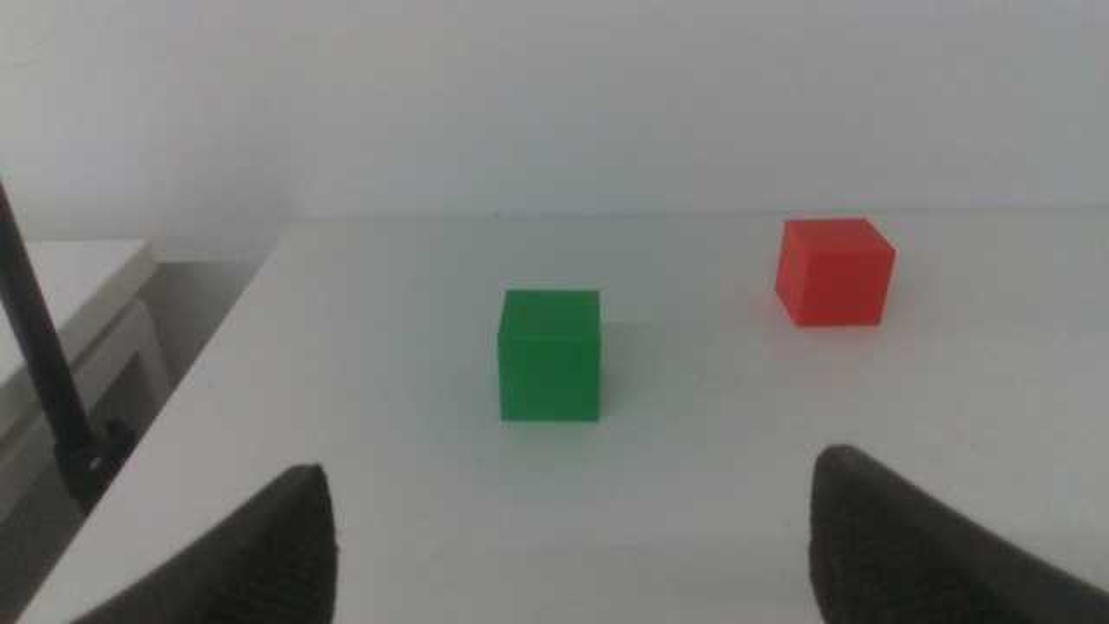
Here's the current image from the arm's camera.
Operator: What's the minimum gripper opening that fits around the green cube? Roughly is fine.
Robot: around 51mm
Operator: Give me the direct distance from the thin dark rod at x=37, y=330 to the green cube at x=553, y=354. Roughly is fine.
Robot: around 247mm
